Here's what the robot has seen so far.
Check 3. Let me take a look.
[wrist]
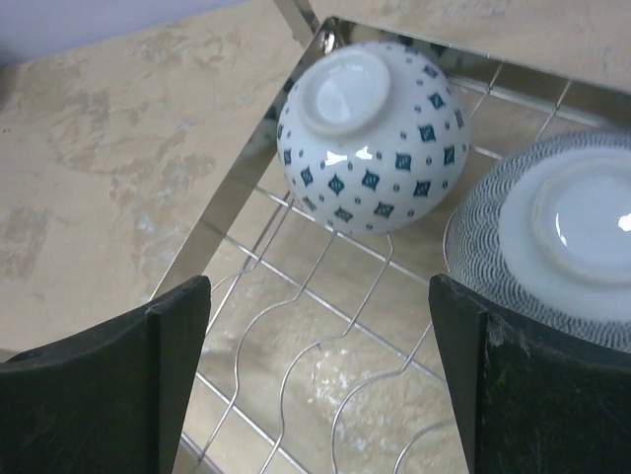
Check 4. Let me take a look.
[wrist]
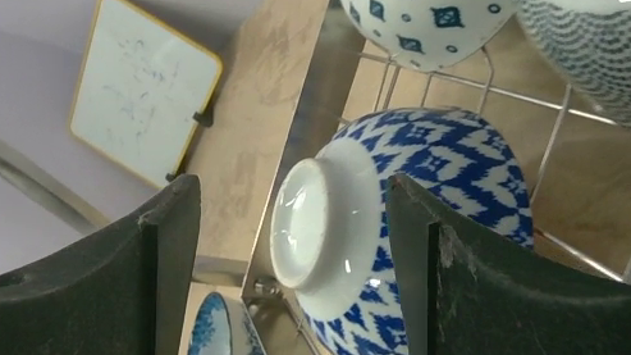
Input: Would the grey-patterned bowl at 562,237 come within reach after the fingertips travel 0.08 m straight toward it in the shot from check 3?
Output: nope
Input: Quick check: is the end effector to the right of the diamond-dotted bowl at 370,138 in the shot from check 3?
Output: nope
